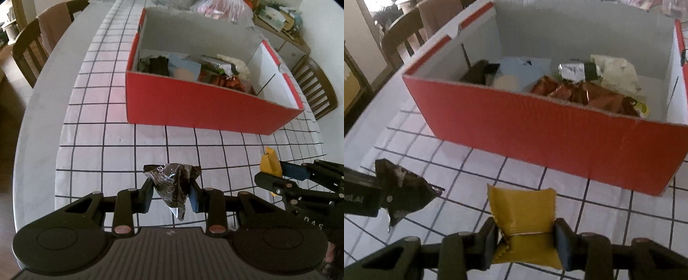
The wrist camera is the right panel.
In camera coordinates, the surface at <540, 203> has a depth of 13.7cm.
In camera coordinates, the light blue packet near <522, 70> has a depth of 30.3cm.
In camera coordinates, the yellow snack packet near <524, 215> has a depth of 13.2cm.
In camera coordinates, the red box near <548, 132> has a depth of 20.6cm.
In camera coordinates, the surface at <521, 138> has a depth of 23.5cm.
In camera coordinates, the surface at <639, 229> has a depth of 20.0cm.
